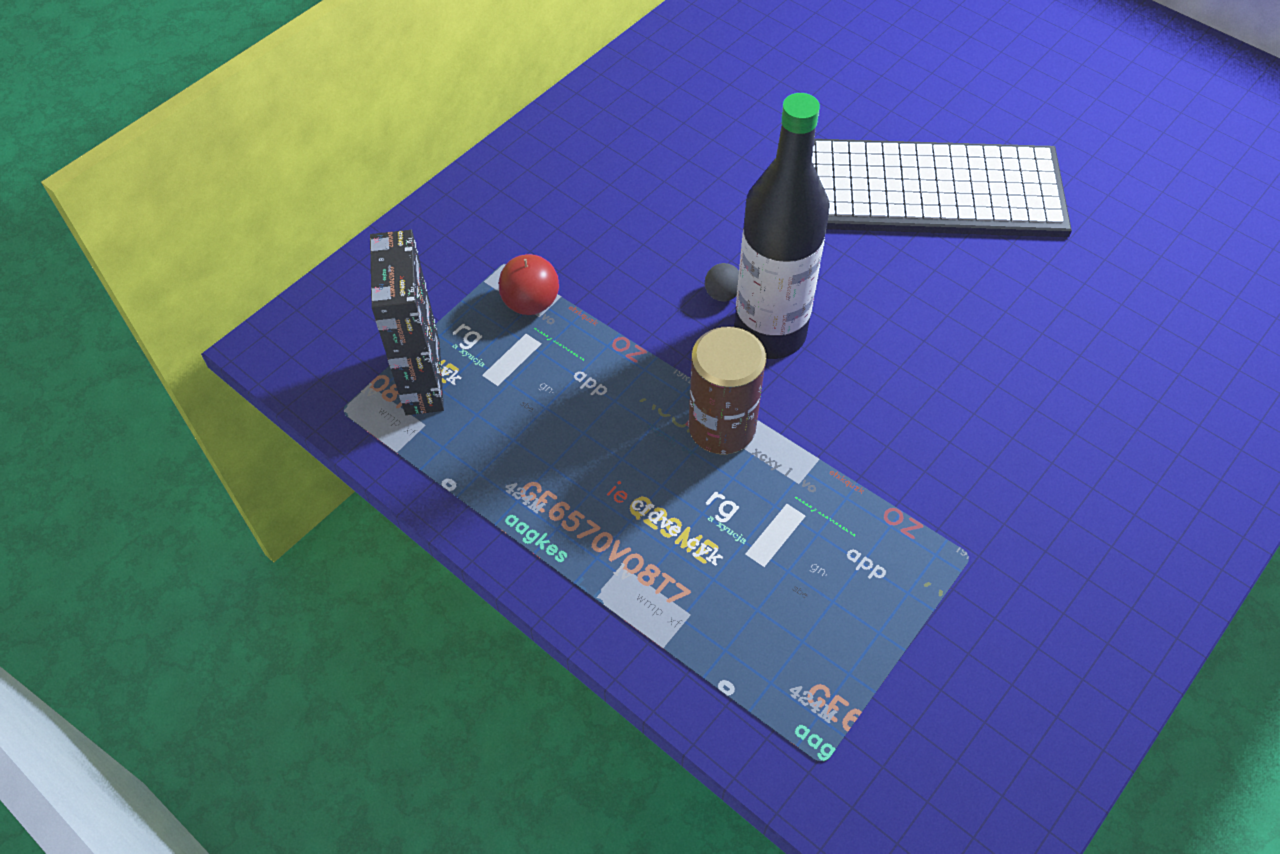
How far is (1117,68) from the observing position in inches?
56.78

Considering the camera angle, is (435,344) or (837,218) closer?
(435,344)

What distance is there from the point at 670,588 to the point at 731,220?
0.45 metres

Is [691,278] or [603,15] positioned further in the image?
[603,15]

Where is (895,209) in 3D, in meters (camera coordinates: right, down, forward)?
(0.279, -0.238, 1.296)

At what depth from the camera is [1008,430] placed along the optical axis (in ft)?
3.80

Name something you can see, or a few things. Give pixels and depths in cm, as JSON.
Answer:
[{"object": "box", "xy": [406, 321], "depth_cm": 105.1}, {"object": "bottle", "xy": [783, 237], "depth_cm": 105.6}]

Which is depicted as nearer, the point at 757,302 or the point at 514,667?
the point at 757,302

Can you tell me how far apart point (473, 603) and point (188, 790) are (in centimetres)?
46.0

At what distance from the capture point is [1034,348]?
1.21 meters

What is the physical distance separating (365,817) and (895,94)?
45.57 inches

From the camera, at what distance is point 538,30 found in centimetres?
157.9

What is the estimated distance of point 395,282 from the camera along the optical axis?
104.3 cm

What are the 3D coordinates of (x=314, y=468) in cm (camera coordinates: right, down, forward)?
(-48.0, 6.1, 174.6)

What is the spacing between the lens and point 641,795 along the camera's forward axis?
1607 millimetres

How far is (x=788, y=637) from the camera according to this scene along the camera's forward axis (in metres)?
1.04

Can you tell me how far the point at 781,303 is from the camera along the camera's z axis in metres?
1.13

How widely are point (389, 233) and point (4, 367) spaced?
1.26 meters
